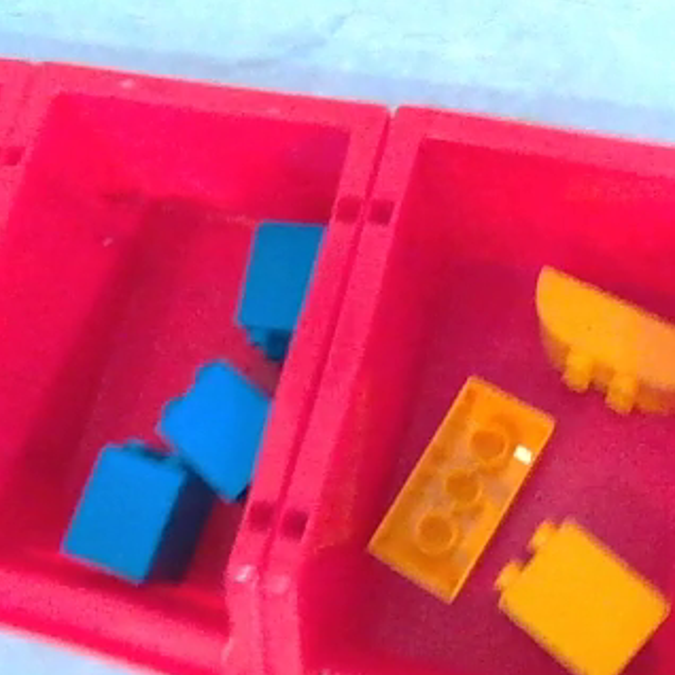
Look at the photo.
**Question:** So how far away from us is the yellow lego at x=438, y=525 in this picture, in centimetres? Number only.
**Answer:** 26.1

**Question:** Give me the width of the smaller blue brick at x=141, y=512, please. (in centimetres) Number only.
**Answer:** 4.1

**Question:** Width across the yellow lego at x=438, y=525, please. (in centimetres) Number only.
**Answer:** 3.2

**Question:** So how long's the yellow lego at x=438, y=525, in centimetres? Number only.
**Answer:** 6.5

